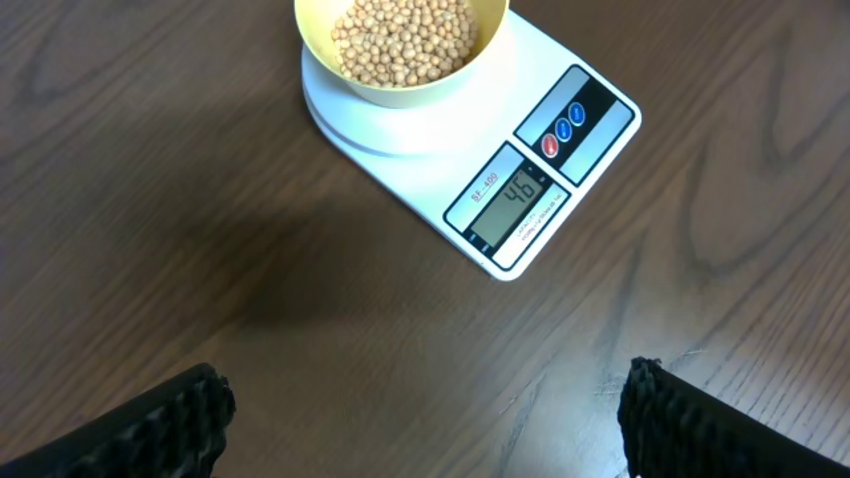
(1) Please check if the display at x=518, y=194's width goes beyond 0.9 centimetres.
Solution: yes
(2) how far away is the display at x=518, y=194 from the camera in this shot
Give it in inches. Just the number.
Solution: 11
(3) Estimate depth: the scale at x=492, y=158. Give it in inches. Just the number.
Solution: 11
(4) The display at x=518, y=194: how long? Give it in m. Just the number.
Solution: 0.05
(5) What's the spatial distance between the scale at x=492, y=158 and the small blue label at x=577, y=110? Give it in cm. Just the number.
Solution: 7
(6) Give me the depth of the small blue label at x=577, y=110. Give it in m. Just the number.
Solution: 0.29
